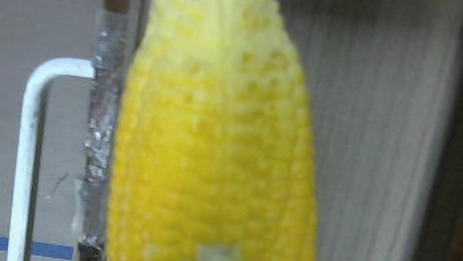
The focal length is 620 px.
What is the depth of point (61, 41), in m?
0.394
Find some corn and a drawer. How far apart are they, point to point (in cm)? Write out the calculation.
Corn: at (208, 239), depth ≈ 11.9 cm
Drawer: at (381, 184), depth ≈ 25.5 cm
Difference in the image plane ≈ 8.3 cm
Depth difference = 25.5 − 11.9 = 13.6 cm
Total distance = √(difference in the image plane² + depth difference²) = √(8.3² + 13.6²) = 15.9 cm
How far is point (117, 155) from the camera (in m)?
0.127
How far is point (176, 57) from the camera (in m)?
0.118
